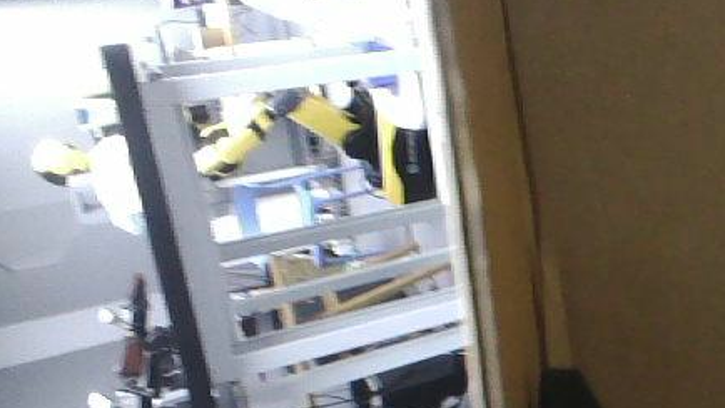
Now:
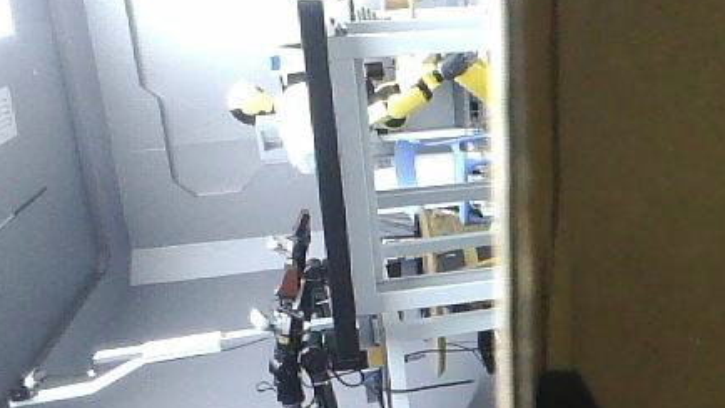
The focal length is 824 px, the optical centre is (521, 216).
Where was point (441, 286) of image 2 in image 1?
[306, 339]
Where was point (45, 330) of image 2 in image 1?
out of view
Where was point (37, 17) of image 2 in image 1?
out of view
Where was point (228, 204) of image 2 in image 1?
[47, 277]
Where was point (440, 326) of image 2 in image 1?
[308, 382]
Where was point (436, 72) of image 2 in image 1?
[268, 111]
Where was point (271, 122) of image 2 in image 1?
[86, 182]
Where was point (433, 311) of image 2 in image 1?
[298, 367]
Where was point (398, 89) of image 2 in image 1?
[227, 132]
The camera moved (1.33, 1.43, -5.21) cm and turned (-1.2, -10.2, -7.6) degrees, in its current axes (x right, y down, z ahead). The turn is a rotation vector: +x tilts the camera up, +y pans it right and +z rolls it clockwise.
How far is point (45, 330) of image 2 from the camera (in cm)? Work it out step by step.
Same point in image 1: out of view, so can't triangulate
Estimated depth: about 476.2 cm
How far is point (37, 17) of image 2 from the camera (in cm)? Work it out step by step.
Same point in image 1: out of view, so can't triangulate
Estimated depth: about 476.1 cm
